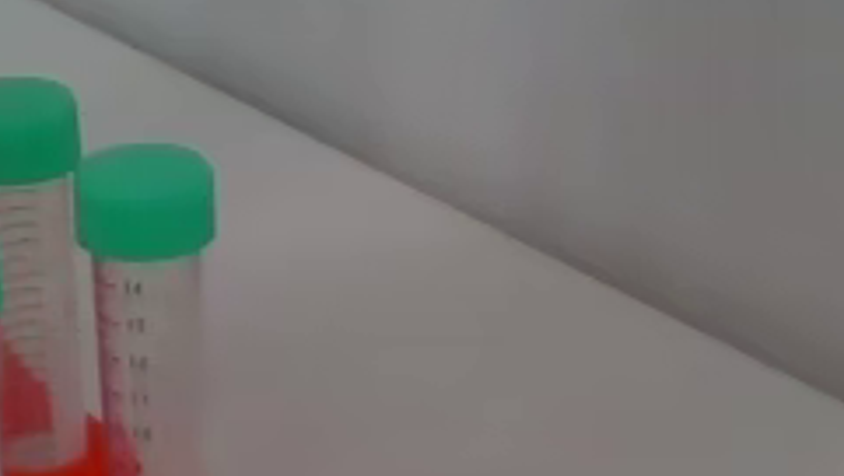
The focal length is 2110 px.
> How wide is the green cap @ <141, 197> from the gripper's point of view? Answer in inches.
Looks like 0.7 inches.
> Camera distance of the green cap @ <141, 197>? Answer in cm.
That's 29.8 centimetres.
